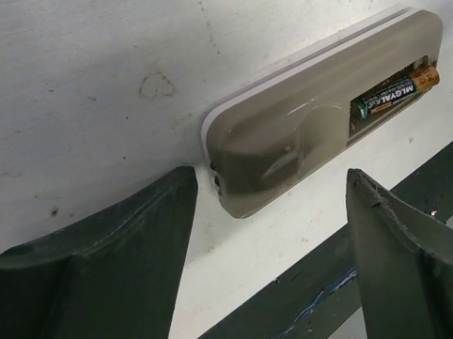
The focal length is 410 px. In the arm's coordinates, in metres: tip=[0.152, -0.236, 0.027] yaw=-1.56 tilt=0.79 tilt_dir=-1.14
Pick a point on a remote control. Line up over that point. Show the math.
Remote control: at (301, 119)
Spot straight below the gripper: (265, 172)
Error right in the image ≈ 0.017 m
Error up in the image ≈ 0.016 m
Image right, in the arm's axes = (cos(yaw), sin(yaw)) = (cos(-1.56), sin(-1.56)) = (0.011, -1.000)
Image up, in the arm's axes = (-sin(yaw), cos(yaw)) = (1.000, 0.011)
Move = error right * image right + error up * image up = 0.017 * (0.011, -1.000) + 0.016 * (1.000, 0.011) = (0.016, -0.017) m
Target = tip + move = (0.152, -0.236) + (0.016, -0.017) = (0.168, -0.253) m
Distance to move = sqrt(0.016^2 + (-0.017)^2) = 0.023 m
Lined up to begin with (within 0.02 m)? 0.023 >= 0.02, so no
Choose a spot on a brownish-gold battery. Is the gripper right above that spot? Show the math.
Brownish-gold battery: at (396, 92)
Spot straight below the gripper: (265, 172)
Error right in the image ≈ 0.071 m
Error up in the image ≈ 0.010 m
Image right, in the arm's axes = (cos(yaw), sin(yaw)) = (cos(-1.56), sin(-1.56)) = (0.011, -1.000)
Image up, in the arm's axes = (-sin(yaw), cos(yaw)) = (1.000, 0.011)
Move = error right * image right + error up * image up = 0.071 * (0.011, -1.000) + 0.010 * (1.000, 0.011) = (0.011, -0.071) m
Target = tip + move = (0.152, -0.236) + (0.011, -0.071) = (0.163, -0.307) m
Distance to move = sqrt(0.011^2 + (-0.071)^2) = 0.072 m
Lined up (within 0.02 m)? 0.072 >= 0.02, so no
